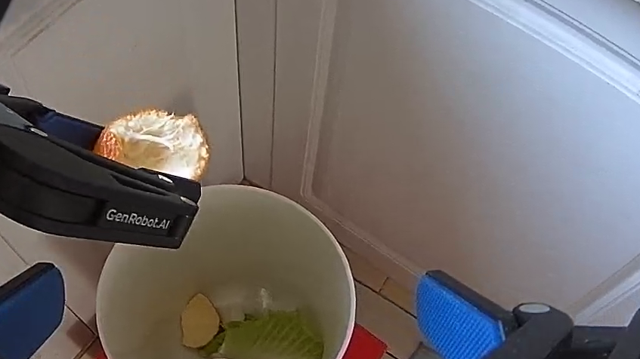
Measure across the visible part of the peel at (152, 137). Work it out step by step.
True size ≈ 5.7 cm
Edges: (105, 127), (209, 150)
Size in the image = sqrt((209 - 105)^2 + (150 - 127)^2) = 107 px
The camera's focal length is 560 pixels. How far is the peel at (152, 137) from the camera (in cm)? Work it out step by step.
Depth = focal length * true size / size in the image = 560 * 5.7 / 107 = 29.8 cm
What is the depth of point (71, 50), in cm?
47.6
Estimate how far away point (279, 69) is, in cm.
71.4
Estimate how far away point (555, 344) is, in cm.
7.4
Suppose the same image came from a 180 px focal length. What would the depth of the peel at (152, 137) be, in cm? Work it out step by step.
Depth = focal length * true size / size in the image = 180 * 5.7 / 107 = 9.6 cm
